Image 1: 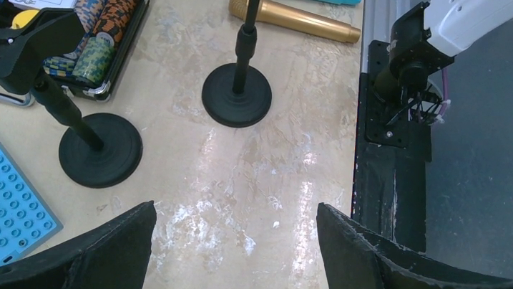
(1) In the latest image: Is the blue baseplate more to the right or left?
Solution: left
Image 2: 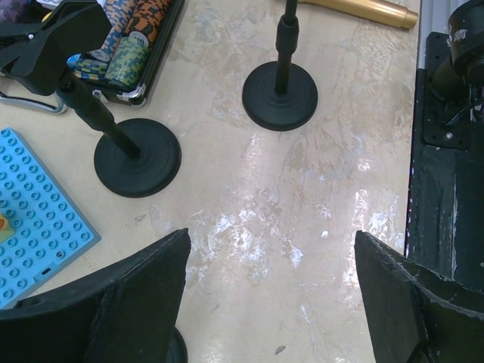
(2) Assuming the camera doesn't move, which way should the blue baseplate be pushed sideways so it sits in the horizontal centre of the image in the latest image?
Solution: right
